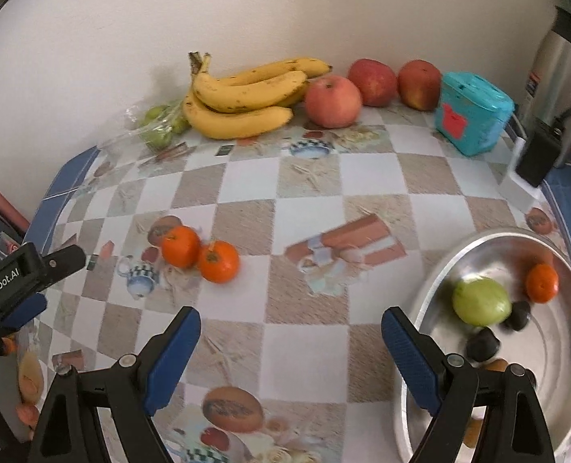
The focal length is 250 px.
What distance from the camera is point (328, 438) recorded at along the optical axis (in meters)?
0.132

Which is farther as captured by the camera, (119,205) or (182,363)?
(119,205)

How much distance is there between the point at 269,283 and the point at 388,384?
0.420ft

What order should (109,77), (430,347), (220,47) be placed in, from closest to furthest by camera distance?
(430,347) → (220,47) → (109,77)

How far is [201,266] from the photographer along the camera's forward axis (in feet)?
0.649

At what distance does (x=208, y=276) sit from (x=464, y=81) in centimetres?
34.0

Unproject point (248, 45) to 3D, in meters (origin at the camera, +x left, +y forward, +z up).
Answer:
(0.062, 0.323, 0.308)

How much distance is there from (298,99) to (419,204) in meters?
0.220

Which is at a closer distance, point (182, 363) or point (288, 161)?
point (182, 363)

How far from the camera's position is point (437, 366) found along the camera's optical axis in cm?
6.2

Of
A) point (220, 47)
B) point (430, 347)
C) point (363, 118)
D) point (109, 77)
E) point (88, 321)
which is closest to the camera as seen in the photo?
point (430, 347)

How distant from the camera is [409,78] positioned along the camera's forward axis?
26.9 cm

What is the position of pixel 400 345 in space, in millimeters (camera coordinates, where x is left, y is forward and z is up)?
(-47, 86, -46)

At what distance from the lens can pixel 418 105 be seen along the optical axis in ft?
0.943

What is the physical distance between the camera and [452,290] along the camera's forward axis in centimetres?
15.9

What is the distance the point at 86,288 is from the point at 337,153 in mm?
366

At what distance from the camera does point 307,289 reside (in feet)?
0.650

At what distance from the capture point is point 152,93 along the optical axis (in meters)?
0.393

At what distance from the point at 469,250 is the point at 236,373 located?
0.681 ft

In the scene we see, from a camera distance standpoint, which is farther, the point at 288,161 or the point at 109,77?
the point at 109,77

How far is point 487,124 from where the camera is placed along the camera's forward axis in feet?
0.622

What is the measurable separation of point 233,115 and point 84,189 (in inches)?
13.69

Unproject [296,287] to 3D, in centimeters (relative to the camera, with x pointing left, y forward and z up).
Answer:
(-0.9, 20.1, -4.6)
